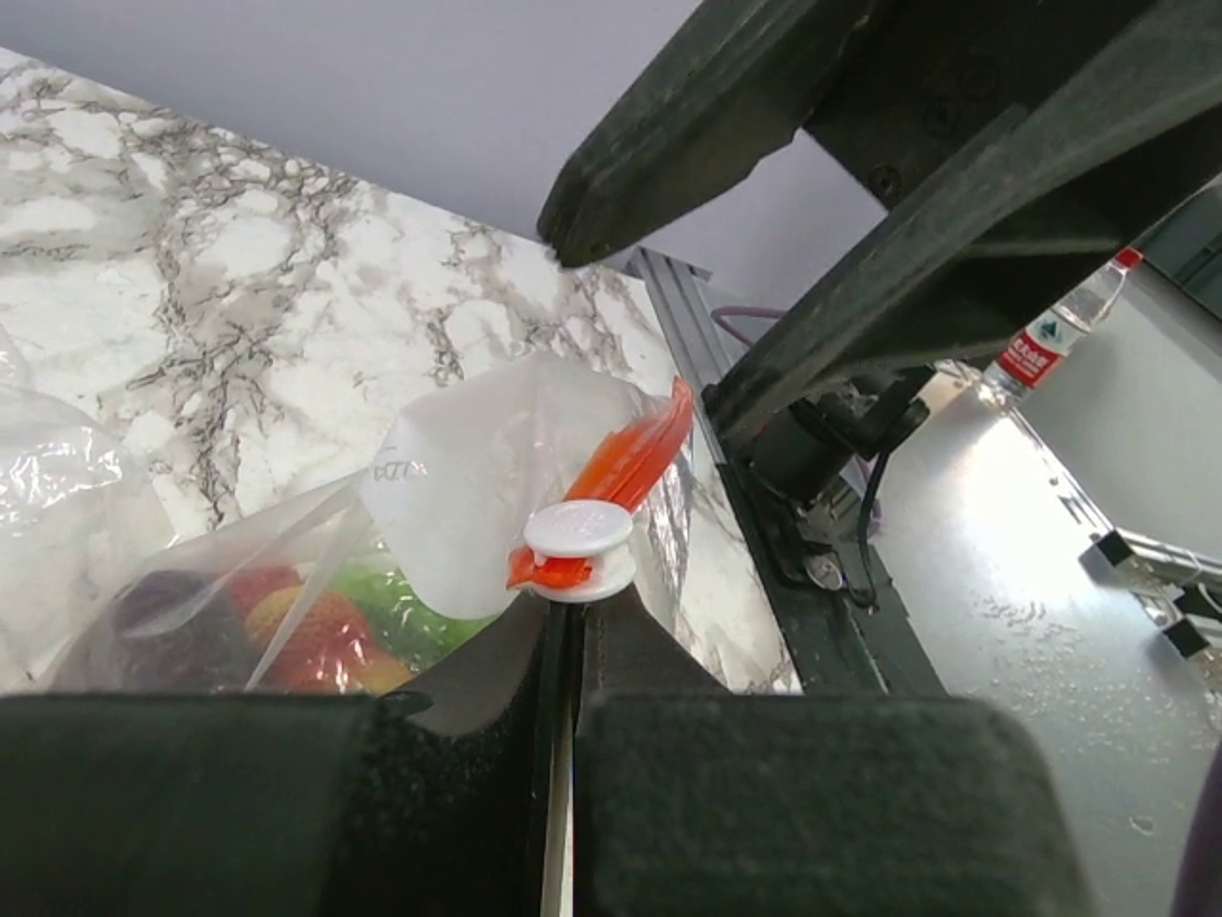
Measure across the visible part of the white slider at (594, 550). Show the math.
Real span ≈ 1.4 cm
Endpoints: (534, 555), (628, 548)
Span in pixels = sqrt((628 - 534)^2 + (555 - 548)^2) = 94 px
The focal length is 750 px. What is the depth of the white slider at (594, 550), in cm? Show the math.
Depth = focal length * real span / span in pixels = 750 * 1.4 / 94 = 11.2 cm
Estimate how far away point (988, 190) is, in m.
0.08
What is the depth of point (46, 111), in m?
0.46
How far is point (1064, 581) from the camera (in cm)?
69.4
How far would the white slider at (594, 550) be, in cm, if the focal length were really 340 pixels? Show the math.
Depth = focal length * real span / span in pixels = 340 * 1.4 / 94 = 5.1 cm
